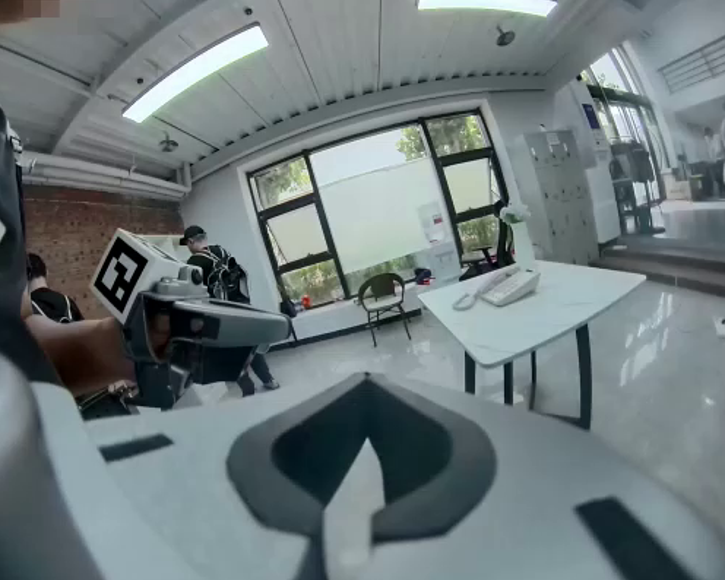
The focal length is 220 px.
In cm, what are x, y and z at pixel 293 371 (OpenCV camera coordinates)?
(-77.7, 92.1, 239.3)

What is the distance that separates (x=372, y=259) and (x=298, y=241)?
1.067 metres

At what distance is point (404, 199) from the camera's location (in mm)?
2787

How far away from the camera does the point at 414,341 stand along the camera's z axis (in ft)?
7.357

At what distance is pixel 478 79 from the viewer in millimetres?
1954

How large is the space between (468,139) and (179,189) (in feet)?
13.269

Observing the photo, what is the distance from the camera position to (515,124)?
7.025 ft

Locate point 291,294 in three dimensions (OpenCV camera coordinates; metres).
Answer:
(-1.047, 0.073, 3.215)

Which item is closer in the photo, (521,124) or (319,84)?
(319,84)

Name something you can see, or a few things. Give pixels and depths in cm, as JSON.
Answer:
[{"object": "table", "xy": [564, 301], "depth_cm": 52.9}, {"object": "phone", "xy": [509, 285], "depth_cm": 70.7}]

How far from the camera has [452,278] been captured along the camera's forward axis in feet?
7.681

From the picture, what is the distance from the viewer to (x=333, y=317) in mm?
2930

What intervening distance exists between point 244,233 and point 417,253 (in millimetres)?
2363

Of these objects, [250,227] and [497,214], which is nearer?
[497,214]

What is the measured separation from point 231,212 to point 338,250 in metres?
1.562

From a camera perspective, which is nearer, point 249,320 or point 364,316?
point 249,320

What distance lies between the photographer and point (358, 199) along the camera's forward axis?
2828 millimetres

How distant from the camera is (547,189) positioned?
6.322 feet
